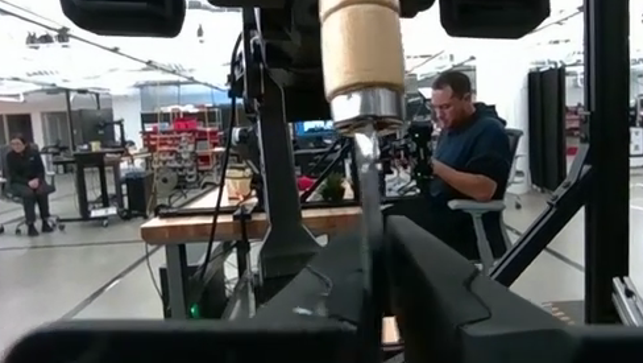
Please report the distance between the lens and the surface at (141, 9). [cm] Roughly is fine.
From where the picture was taken, the surface at (141, 9) is about 17 centimetres away.
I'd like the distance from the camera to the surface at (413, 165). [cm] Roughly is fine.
Seen from the camera, the surface at (413, 165) lies at a depth of 167 centimetres.
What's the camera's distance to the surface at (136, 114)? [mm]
The camera is separated from the surface at (136, 114) by 5080 millimetres.
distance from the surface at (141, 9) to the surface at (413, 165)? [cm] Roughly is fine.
Taking depth into account, the surface at (141, 9) and the surface at (413, 165) are 157 centimetres apart.
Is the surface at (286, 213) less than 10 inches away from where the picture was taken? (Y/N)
N.
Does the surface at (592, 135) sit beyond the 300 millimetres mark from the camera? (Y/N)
Y.
